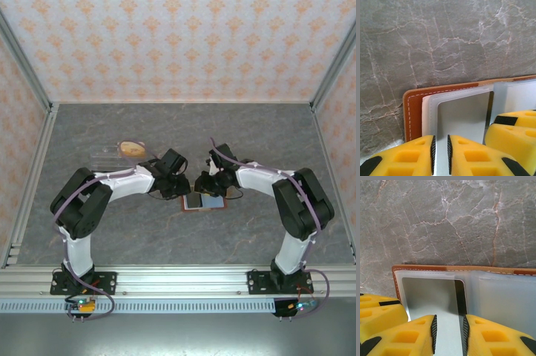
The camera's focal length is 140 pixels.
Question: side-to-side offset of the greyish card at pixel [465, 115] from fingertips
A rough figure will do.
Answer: 18mm to the right, more or less.

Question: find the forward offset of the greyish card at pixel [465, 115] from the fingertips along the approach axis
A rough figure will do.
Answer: Still 19mm.

